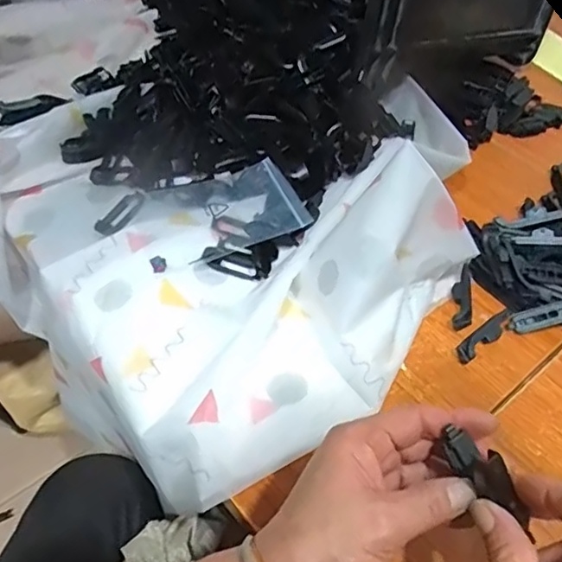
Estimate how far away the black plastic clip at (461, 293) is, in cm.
52.5
